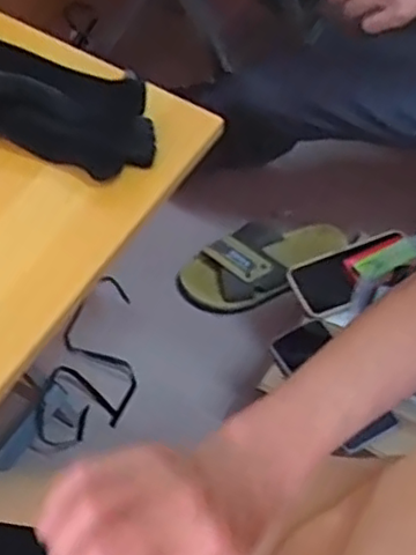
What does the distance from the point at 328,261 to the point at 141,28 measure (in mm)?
571

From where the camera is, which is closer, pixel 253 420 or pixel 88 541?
pixel 88 541

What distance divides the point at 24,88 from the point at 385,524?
42.1 centimetres

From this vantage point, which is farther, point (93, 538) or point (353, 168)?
point (353, 168)

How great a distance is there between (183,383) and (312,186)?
19.40 inches

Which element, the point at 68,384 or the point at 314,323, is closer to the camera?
the point at 314,323

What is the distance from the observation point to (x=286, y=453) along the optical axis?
1.186 feet

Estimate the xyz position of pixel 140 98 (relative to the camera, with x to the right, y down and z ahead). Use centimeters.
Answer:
(-5.3, -13.5, 55.8)

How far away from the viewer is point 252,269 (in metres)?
1.069

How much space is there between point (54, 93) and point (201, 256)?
0.568 m

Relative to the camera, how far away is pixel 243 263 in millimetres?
1074

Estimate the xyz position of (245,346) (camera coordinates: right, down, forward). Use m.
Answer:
(0.055, 0.103, 1.047)

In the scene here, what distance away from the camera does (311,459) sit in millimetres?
364

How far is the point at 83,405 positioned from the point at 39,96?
53.2 cm

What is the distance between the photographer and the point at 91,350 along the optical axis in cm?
103.2

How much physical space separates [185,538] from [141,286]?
2.689ft

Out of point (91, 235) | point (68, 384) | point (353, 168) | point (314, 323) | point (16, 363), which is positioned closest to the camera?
point (16, 363)

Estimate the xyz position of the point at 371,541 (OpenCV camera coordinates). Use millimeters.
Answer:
(80, 129, 337)

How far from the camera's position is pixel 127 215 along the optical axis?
22.84 inches

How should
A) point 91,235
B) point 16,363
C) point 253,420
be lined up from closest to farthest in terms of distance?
point 253,420 → point 16,363 → point 91,235

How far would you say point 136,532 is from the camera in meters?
0.289

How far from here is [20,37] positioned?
622 mm

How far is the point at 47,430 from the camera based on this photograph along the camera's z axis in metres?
0.959
